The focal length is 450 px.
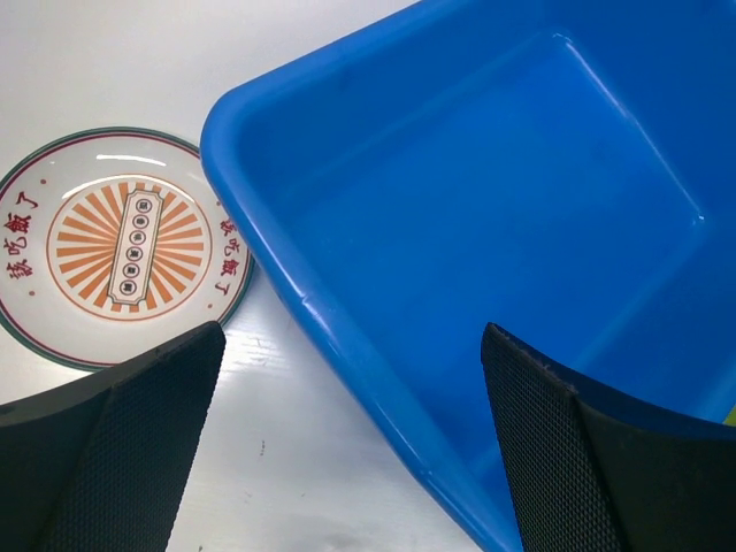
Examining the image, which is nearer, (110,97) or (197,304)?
(197,304)

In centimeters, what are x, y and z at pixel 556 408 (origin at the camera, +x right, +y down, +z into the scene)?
(3.8, 2.6, 9.0)

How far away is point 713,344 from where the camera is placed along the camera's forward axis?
376mm

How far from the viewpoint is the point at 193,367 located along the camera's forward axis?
12.4 centimetres

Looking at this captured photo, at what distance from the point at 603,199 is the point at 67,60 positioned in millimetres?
545

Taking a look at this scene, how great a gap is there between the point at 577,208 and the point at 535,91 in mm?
143

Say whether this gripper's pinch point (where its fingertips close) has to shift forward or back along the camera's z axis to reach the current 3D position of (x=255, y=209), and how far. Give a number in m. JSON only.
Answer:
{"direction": "forward", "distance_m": 0.106}

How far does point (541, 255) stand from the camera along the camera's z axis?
466 millimetres

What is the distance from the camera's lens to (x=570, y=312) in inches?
18.10

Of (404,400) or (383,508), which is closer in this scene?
(404,400)

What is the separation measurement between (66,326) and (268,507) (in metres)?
0.21

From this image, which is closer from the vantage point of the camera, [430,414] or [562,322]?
[430,414]

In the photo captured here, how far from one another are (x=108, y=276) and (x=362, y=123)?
24.1cm

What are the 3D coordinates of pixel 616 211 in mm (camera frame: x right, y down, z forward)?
(279, -78, 503)

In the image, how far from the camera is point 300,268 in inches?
10.09

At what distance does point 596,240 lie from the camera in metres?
0.49

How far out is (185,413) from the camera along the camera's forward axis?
11.8 cm

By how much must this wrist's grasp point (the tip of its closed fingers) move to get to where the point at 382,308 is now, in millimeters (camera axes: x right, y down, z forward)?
(19, 9, 261)

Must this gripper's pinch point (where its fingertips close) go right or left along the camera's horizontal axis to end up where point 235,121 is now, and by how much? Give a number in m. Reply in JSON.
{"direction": "left", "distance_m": 0.070}

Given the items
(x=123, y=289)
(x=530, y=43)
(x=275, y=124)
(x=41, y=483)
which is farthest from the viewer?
(x=530, y=43)

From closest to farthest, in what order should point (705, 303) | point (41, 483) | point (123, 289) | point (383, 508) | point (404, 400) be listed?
point (41, 483) < point (404, 400) < point (123, 289) < point (383, 508) < point (705, 303)

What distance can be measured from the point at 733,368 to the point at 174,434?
15.59 inches

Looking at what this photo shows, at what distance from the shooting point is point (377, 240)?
424 mm

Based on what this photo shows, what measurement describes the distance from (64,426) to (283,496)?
32.5 cm

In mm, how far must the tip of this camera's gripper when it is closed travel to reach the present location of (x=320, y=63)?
207

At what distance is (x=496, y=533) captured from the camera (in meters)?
0.25

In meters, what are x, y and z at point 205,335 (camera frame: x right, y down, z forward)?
(-0.048, 0.016, 0.133)
